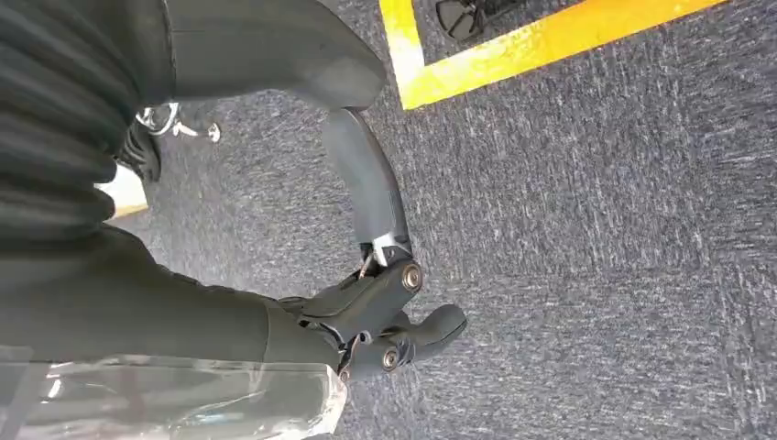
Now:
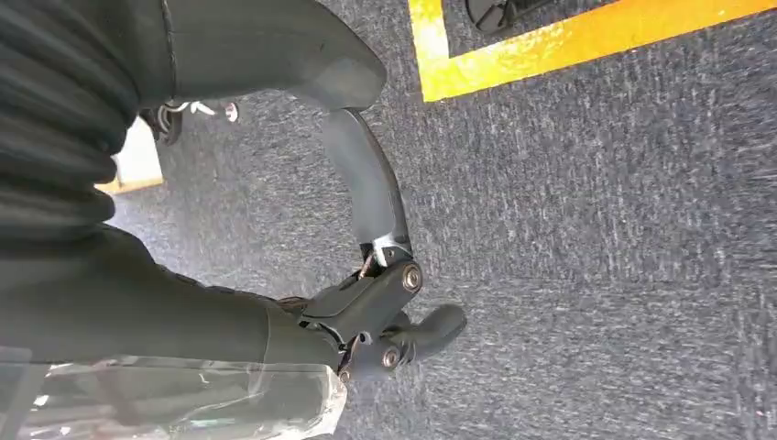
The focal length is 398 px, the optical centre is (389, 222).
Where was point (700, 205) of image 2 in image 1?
[674, 192]
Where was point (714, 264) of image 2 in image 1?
[692, 248]
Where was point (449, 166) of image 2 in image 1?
[432, 171]
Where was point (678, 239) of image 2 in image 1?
[657, 226]
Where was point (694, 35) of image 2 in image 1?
[653, 30]
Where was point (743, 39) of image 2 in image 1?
[699, 32]
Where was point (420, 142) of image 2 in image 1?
[402, 149]
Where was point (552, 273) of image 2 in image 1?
[540, 269]
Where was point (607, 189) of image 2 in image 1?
[585, 182]
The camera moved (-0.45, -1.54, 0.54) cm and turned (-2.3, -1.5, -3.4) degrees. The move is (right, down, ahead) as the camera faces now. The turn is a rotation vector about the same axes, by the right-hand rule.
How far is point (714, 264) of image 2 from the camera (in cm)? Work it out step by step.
Match in image 1: (692, 248)
Lens distortion: small
With the camera's turn undone = (692, 248) rotated by (2.3, 1.5, 3.4) degrees = (706, 251)
Disparity in y = 251 − 264 = -13 px
Pixels from centre = 251 − 222 = 29 px
Depth = (focal length × move down − pixels from centre × move ahead) ÷ disparity = (398 × (-1.54) − 29 × 0.54) ÷ (-13) = (-612.92 − 15.66) ÷ (-13) = -628.58 ÷ (-13) = 48.4 cm
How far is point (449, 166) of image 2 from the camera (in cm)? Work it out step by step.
Match in image 1: (432, 171)
Lens distortion: small
With the camera's turn undone = (432, 171) rotated by (2.3, 1.5, 3.4) degrees = (446, 157)
Disparity in y = 157 − 166 = -9 px, too small to triangulate
Depth ≈ 67.9 cm
